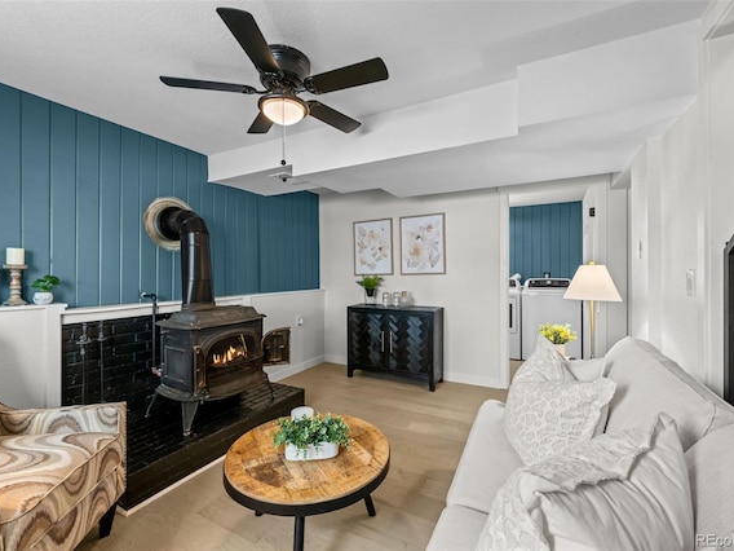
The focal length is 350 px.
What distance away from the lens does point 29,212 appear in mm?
2312

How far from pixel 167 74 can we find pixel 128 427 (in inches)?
91.9

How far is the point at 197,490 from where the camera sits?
2.06m

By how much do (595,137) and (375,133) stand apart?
142 centimetres

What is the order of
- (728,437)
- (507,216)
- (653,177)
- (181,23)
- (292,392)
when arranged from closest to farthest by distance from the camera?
(728,437) < (181,23) < (653,177) < (292,392) < (507,216)

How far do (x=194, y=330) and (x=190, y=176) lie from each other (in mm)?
1663

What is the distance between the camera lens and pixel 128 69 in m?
2.06

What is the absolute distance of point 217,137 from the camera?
3.03 m

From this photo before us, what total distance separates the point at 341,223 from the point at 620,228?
10.2 feet

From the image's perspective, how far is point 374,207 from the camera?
4579 mm

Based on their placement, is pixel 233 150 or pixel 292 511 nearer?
pixel 292 511

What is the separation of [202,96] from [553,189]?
3359 millimetres

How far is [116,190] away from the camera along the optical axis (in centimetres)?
276

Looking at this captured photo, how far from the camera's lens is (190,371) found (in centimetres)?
239

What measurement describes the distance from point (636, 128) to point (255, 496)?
264 centimetres

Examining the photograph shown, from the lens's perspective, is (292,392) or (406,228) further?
(406,228)

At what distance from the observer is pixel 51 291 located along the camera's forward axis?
7.70 ft

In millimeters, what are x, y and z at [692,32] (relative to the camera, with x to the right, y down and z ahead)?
(1507, -1123, 1651)

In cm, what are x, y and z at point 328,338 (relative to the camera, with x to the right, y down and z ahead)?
(-53, 87, 493)

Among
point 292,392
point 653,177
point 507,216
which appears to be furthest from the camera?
point 507,216

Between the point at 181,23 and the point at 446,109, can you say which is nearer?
the point at 181,23

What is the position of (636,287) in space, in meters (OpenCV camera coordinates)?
(2.02, 0.09, 2.67)

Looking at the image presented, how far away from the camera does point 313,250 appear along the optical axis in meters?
4.88
